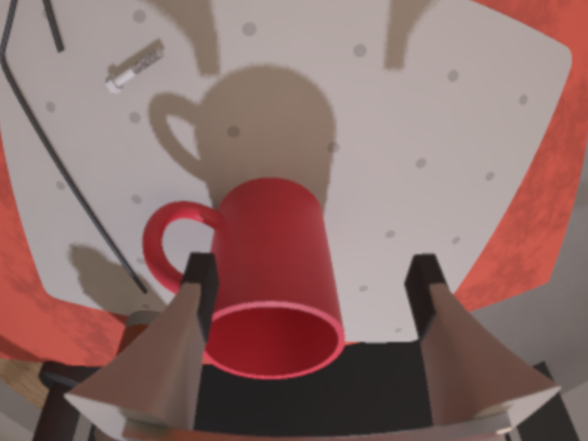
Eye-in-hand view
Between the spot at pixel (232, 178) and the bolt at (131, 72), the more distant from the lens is the spot at pixel (232, 178).
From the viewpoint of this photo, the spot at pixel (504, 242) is 25.9 cm away.
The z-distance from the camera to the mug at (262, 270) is 14.9 cm.
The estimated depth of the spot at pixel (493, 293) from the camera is 30.1 cm.
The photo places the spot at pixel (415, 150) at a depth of 20.1 cm.
